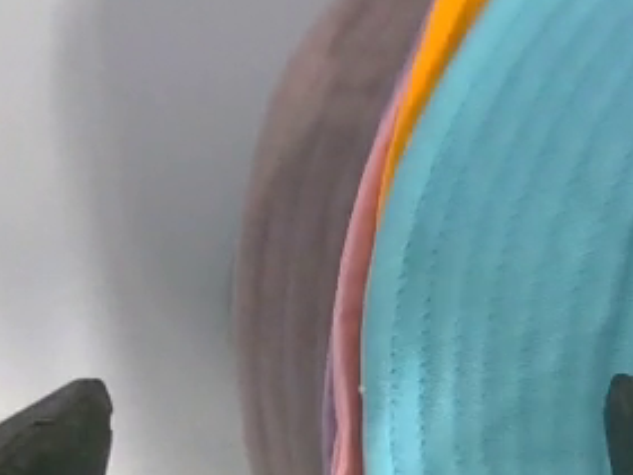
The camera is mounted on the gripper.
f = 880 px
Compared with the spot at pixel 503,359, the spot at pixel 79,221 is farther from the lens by 105 mm.
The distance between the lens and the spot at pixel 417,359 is 171 mm.
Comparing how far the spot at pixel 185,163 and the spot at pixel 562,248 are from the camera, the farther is the spot at pixel 185,163.
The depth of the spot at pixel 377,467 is 170 mm.
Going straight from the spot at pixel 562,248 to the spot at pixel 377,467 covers 56 mm.
